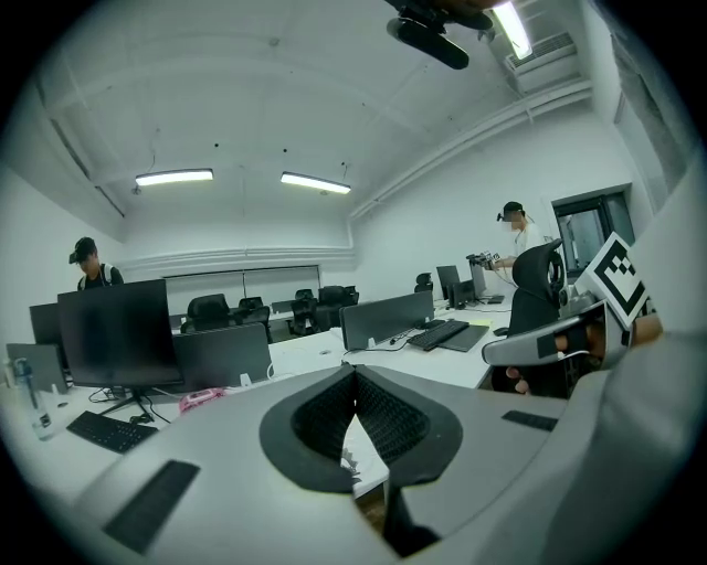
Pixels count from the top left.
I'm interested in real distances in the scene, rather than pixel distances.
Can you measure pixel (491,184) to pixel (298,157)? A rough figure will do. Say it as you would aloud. three hundred three centimetres
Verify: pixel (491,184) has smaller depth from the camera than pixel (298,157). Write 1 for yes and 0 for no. 1
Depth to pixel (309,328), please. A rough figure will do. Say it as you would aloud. three hundred five centimetres
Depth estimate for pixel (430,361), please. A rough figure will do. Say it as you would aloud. sixty-three centimetres
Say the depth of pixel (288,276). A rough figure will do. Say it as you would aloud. three hundred ninety-one centimetres
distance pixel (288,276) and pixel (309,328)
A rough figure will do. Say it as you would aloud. one hundred fifty-four centimetres
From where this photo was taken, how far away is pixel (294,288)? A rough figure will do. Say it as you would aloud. three hundred ninety-five centimetres
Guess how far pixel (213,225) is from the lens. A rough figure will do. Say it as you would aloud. two hundred fifty-seven centimetres
